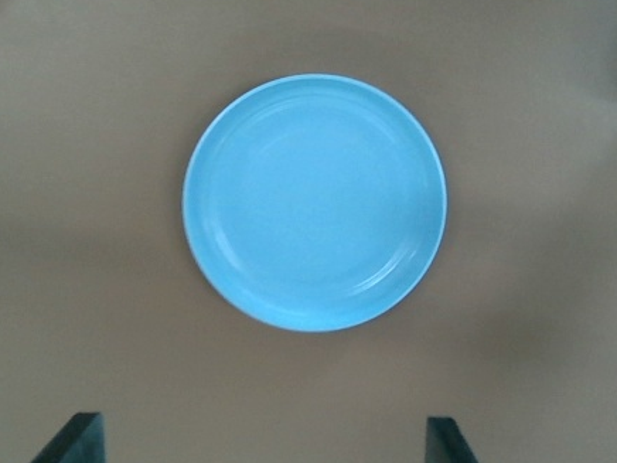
The gripper should back off from the blue plate @ column 317, row 198; which way should it move sideways?

left

Which vertical direction in the image should the gripper move in to avoid contact with the blue plate @ column 317, row 198?

down

